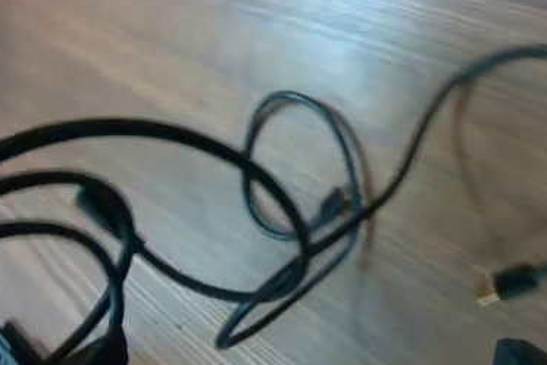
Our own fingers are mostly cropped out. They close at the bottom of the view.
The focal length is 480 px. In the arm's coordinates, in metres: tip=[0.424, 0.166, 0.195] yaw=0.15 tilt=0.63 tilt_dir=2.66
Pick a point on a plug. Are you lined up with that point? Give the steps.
Plug: at (508, 281)
Going straight down, the gripper lands at: (498, 227)
Gap right in the image ≈ 0.007 m
Gap up in the image ≈ -0.030 m
Image right, in the arm's axes = (cos(yaw), sin(yaw)) = (cos(0.15), sin(0.15)) = (0.989, 0.149)
Image up, in the arm's axes = (-sin(yaw), cos(yaw)) = (-0.149, 0.989)
Move = gap right * image right + gap up * image up = 0.007 * (0.989, 0.149) + (-0.030) * (-0.149, 0.989) = (0.011, -0.029) m
New position = tip + move = (0.424, 0.166) + (0.011, -0.029) = (0.435, 0.137) m
Length of the move = sqrt(0.011^2 + (-0.029)^2) = 0.031 m
Lined up (within 0.02 m)? 0.031 >= 0.02, so no
